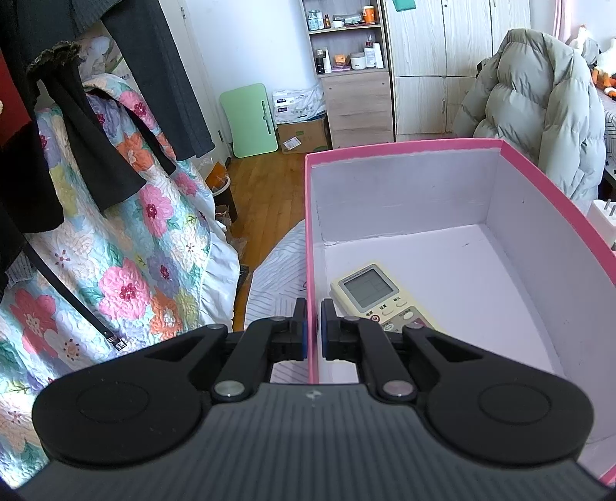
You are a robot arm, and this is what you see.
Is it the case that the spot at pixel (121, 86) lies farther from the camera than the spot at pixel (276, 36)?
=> no
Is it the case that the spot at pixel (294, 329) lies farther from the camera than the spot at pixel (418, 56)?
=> no
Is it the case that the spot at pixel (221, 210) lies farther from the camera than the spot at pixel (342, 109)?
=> no
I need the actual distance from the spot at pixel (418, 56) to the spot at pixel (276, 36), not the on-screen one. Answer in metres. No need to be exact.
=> 1.0 meters
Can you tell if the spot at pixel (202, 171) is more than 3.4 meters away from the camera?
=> no
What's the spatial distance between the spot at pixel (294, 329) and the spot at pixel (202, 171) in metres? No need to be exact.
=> 1.5 meters
